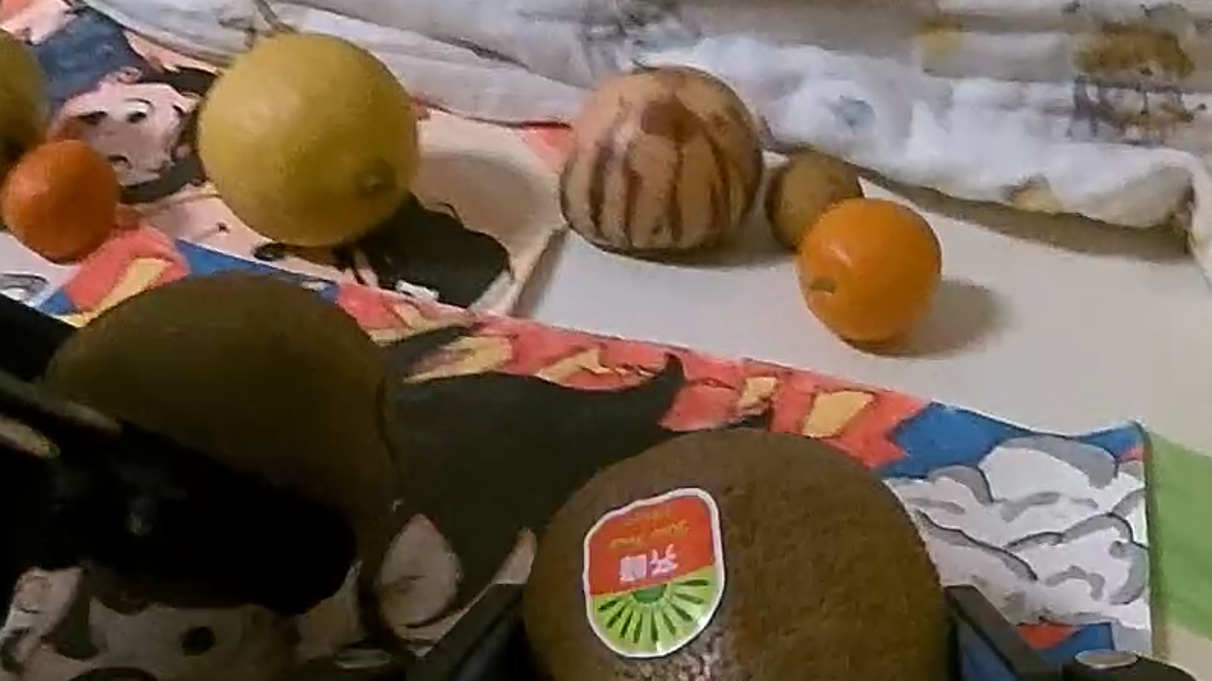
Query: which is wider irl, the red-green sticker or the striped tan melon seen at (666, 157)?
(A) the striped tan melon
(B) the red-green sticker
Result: A
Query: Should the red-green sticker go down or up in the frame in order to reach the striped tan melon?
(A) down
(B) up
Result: B
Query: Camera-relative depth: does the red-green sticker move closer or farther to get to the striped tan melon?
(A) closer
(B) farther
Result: B
